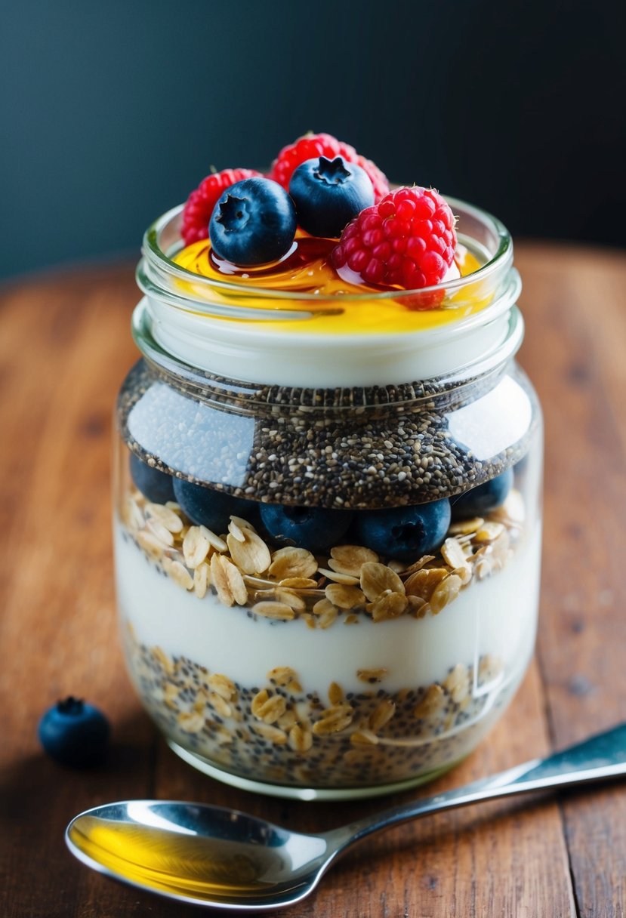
Quick one: depth of the point at (365, 385) in centimeters? Leave out the unit. 26.9
I want to know how far the raspberry at (400, 239) is from the camera. I need it in centimeters. Leave out the unit. 26.9
how far apart the blueberry at (404, 530) and the raspberry at (400, 239)
I need it in centimeters. Leave out the unit. 5.0
Is the blueberry at (404, 530) at less than 20 cm from the camera? no
Distance of the spoon bowl at (199, 852) from the lens in centimeters? Leave out the unit. 27.9
